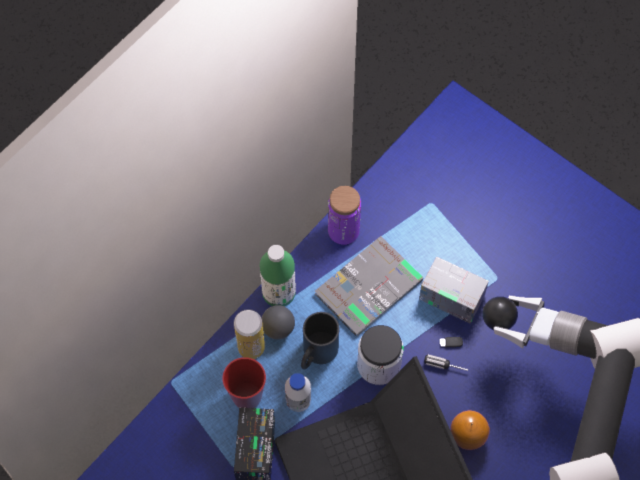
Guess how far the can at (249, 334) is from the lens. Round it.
2.5 m.
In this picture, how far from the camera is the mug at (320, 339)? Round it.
2.7 m.
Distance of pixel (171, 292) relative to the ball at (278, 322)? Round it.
0.6 m.
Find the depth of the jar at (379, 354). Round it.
2.5 m.
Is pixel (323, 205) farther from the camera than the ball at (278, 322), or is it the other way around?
Pixel (323, 205).
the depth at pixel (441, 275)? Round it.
2.7 m.
